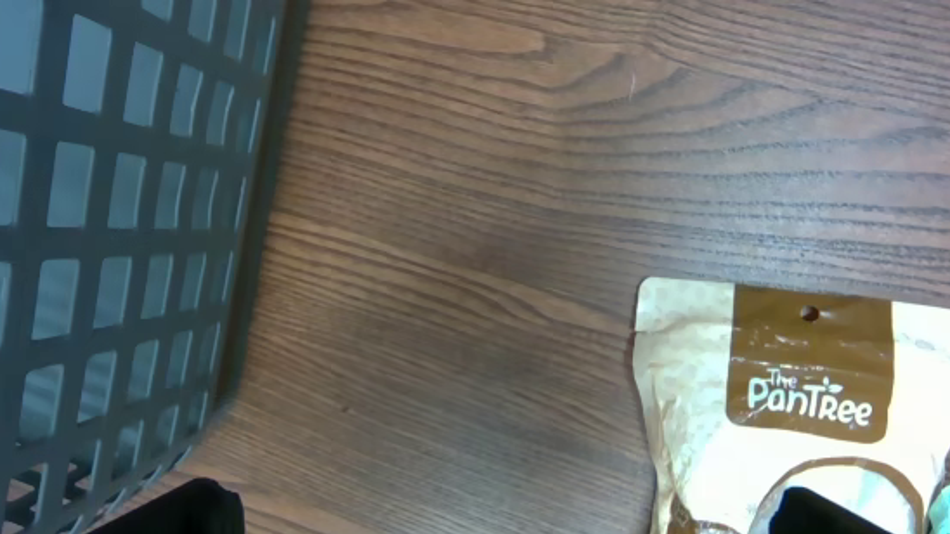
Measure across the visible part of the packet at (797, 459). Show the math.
Real span ≈ 13.1 cm
Edges: (650, 451), (942, 468)
Span in the image = √((942 − 650)² + (468 − 451)²) = 292 px
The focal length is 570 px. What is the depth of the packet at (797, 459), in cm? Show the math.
Distance = focal length × real span / span in the image = 570 × 13.1 / 292 = 25.6 cm
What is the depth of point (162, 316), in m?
0.23
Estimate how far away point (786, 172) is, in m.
0.26
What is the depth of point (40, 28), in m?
0.15
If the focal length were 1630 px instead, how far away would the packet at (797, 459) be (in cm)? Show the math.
Distance = focal length × real span / span in the image = 1630 × 13.1 / 292 = 73.1 cm
